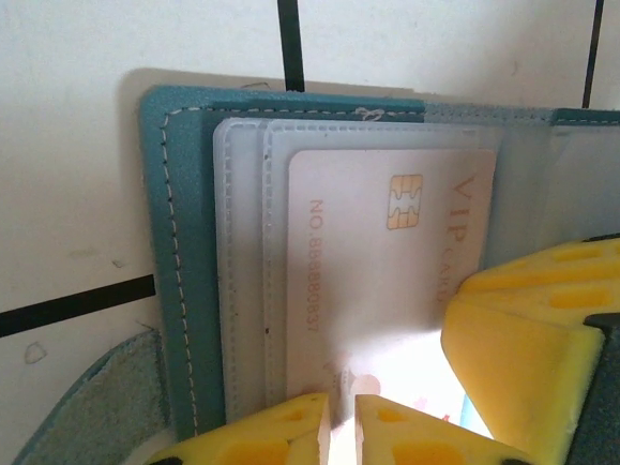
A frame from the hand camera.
Where, left or right, would the card holder located at (x=171, y=268) be in a left-right mirrored copy of the picture? Answer: Right.
For someone behind the camera facing the same way, is the card holder located at (x=171, y=268) on their left-hand side? Answer: Yes.
